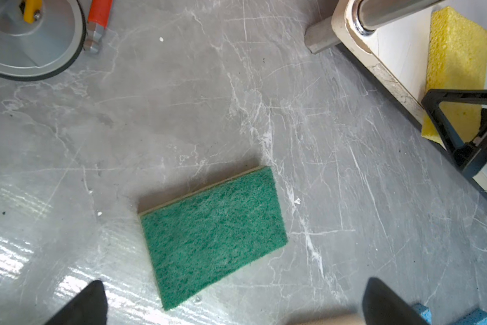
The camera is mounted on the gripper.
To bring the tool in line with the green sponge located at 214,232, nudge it left.
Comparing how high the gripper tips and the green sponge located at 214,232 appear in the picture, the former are lower.
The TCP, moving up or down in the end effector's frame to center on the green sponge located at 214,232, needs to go 7.1 cm down.
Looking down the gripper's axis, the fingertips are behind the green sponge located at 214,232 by 10.0 cm.
